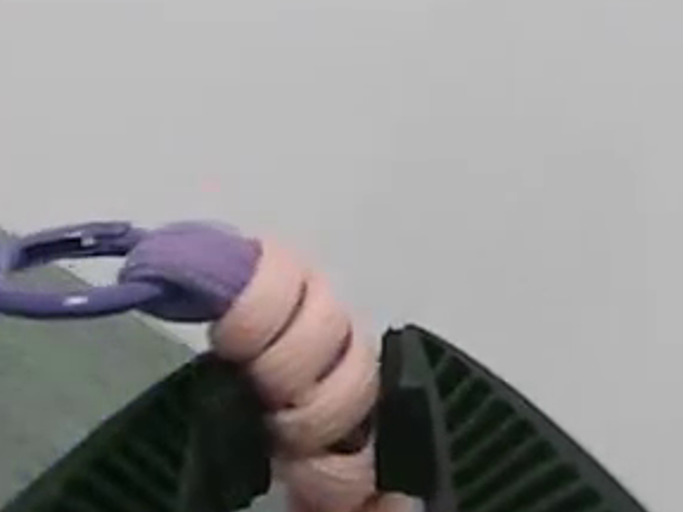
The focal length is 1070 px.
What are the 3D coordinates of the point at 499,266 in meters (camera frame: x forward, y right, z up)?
(0.551, 0.082, -0.006)

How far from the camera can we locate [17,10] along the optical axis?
1.721ft

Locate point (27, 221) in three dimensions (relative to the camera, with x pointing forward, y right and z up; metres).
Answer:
(0.562, -0.160, 0.018)

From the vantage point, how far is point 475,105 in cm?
52.2

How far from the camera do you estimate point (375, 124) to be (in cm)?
53.0

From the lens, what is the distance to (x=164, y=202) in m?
0.553

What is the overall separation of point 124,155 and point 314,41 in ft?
0.372

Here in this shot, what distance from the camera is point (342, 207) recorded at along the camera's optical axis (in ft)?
1.795

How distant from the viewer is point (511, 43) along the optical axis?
0.509 metres

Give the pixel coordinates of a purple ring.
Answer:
(72, 276)

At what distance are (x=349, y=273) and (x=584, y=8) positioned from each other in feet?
0.592

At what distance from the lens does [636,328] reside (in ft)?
1.825

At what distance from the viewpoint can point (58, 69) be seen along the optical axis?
0.534 meters
